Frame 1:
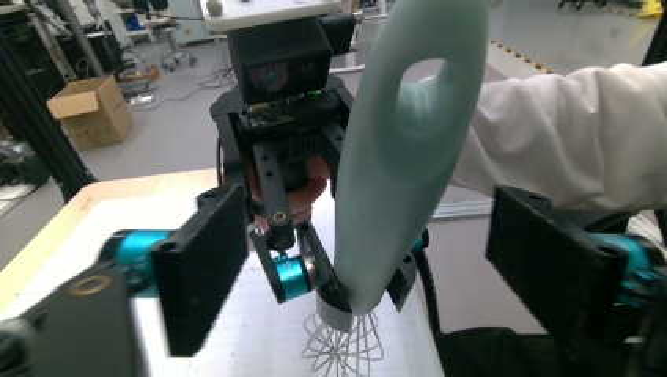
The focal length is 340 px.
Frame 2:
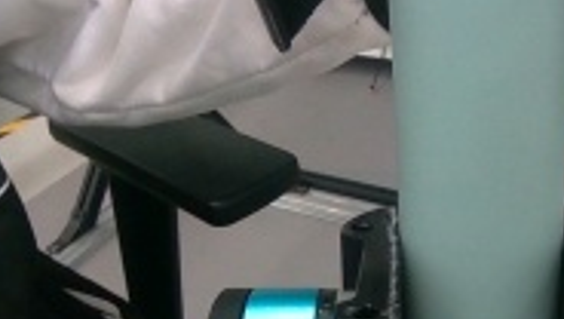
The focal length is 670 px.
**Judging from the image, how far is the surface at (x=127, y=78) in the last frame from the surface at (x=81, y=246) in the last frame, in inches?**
Just about 59 in.

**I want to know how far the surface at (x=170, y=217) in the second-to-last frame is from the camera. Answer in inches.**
Roughly 21 in from the viewpoint.

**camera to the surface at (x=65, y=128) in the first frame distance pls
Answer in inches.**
Roughly 87 in from the viewpoint.

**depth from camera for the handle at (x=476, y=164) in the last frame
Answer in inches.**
3 in.

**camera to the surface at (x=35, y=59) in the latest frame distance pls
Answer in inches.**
Approximately 17 in.

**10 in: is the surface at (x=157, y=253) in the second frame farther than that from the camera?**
Yes

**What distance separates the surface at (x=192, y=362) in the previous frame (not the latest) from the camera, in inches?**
I'd say 13 in.

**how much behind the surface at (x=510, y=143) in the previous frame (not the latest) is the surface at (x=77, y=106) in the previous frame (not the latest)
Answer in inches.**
73 in behind.

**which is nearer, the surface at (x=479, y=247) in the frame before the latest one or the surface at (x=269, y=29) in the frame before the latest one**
the surface at (x=269, y=29) in the frame before the latest one

